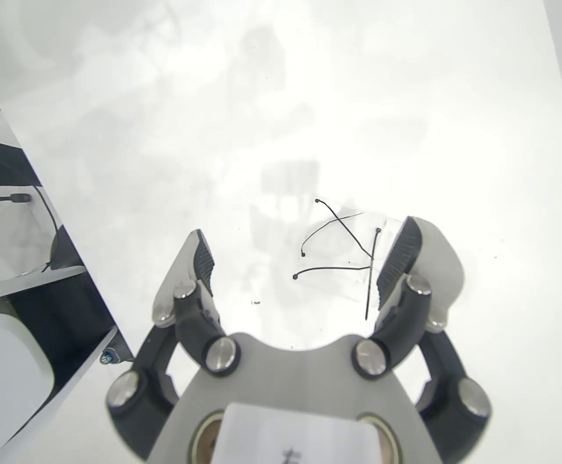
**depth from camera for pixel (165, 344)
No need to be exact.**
Close to 0.07 metres.

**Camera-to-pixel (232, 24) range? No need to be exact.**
It's 0.21 metres away.

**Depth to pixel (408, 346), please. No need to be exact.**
Maybe 0.06 metres.

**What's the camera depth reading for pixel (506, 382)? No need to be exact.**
Approximately 0.24 metres.

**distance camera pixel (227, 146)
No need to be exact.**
Estimated at 0.23 metres.

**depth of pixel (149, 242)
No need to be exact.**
Estimated at 0.26 metres.

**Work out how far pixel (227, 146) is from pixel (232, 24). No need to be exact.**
They're about 0.13 metres apart.

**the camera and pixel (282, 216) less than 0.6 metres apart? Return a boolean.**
True

